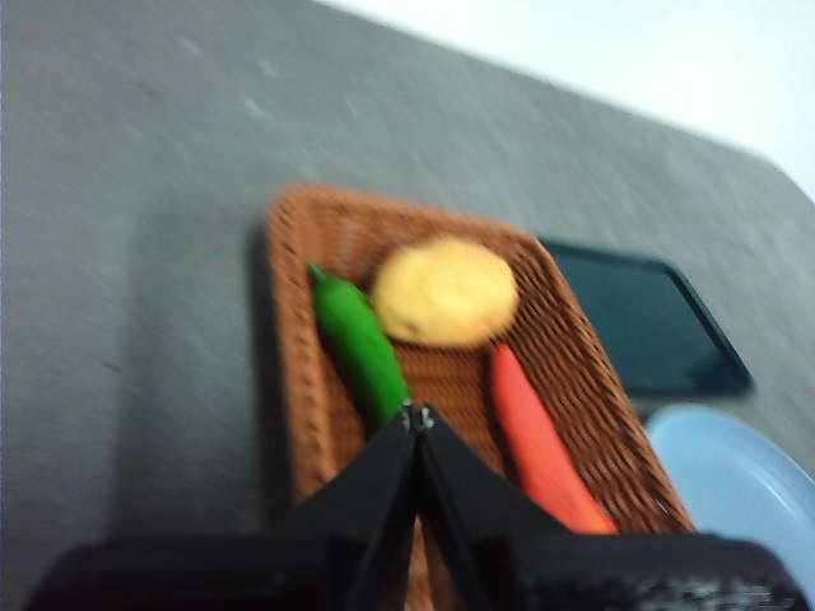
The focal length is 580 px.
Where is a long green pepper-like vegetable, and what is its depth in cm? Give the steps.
Position in the image: (359, 348)
Edges: (329, 354), (382, 329)
Apparent size = √((382 - 329)² + (354 - 329)²) = 59 px
Physical size ≈ 3.2 cm
Depth = focal length · physical size / apparent size = 580 · 3.2 / 59 = 31.5 cm
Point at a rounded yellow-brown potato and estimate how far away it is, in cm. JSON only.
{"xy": [442, 294], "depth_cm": 31.9}
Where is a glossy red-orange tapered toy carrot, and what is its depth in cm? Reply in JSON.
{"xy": [541, 447], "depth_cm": 31.0}
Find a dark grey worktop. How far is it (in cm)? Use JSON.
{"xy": [141, 255], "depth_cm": 33.1}
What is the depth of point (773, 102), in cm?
101.1
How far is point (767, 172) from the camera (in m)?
1.048
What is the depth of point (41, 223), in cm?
31.5
